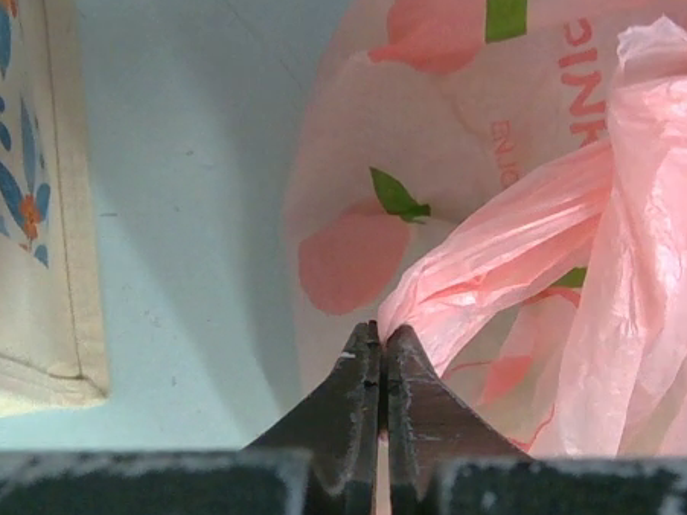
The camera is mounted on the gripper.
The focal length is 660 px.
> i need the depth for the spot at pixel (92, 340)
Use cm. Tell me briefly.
Looking through the camera, the spot at pixel (92, 340) is about 30.0 cm away.
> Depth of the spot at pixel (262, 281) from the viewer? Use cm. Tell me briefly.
The distance from the camera to the spot at pixel (262, 281) is 32.7 cm.
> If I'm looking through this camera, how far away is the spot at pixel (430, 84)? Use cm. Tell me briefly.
The spot at pixel (430, 84) lies at roughly 25.8 cm from the camera.
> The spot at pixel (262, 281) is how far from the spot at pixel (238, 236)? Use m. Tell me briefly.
distance from the spot at pixel (238, 236) to the spot at pixel (262, 281) is roughly 0.025 m
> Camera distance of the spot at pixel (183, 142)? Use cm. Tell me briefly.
The camera sees the spot at pixel (183, 142) at a depth of 33.7 cm.
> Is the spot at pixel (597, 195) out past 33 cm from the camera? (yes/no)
no
